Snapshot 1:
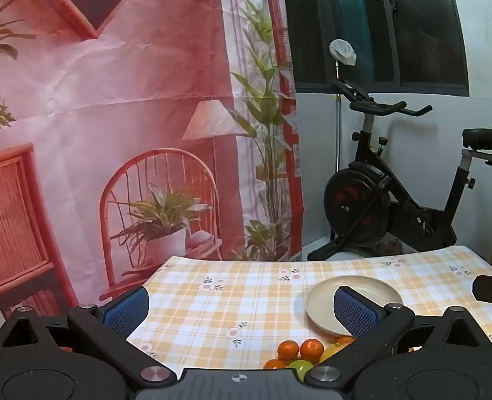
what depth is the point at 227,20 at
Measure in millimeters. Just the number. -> 876
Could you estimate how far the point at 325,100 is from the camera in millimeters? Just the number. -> 1788
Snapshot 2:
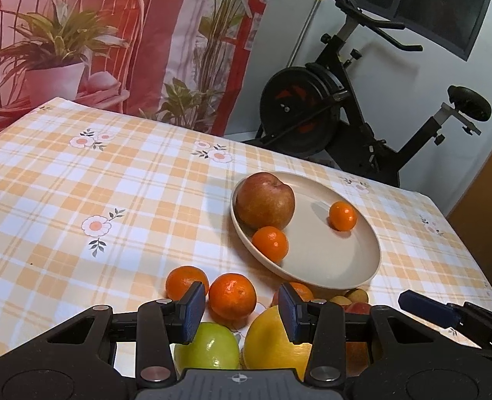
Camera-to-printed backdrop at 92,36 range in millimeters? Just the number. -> 476
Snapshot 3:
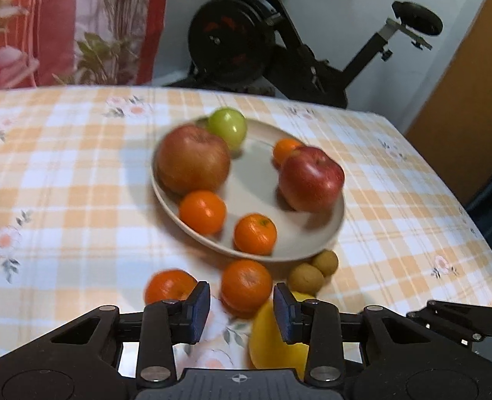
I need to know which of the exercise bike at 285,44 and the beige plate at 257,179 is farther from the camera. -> exercise bike
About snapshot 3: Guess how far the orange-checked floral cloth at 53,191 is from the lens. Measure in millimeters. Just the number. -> 225
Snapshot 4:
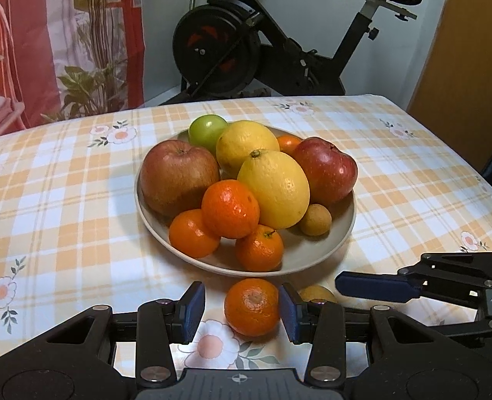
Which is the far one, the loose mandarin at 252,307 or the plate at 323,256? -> plate
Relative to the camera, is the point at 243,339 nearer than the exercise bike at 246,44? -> yes
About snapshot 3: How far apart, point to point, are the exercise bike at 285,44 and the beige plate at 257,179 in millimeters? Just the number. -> 1049
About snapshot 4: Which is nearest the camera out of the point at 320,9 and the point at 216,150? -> point at 216,150
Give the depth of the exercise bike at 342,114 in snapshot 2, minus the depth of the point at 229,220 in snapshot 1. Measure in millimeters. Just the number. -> 265
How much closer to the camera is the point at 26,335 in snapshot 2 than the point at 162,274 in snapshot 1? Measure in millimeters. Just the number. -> 566
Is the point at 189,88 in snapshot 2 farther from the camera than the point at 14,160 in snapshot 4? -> yes
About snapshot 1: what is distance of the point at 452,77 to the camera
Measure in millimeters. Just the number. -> 1231
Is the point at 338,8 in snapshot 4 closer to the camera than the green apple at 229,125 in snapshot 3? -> no
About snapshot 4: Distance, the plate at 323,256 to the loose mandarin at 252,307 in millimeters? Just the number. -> 66
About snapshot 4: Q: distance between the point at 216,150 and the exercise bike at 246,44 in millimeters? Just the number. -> 1081
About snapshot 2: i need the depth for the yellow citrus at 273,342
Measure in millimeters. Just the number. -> 172
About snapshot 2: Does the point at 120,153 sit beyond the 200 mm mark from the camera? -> yes
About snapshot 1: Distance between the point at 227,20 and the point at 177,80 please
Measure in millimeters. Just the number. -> 328
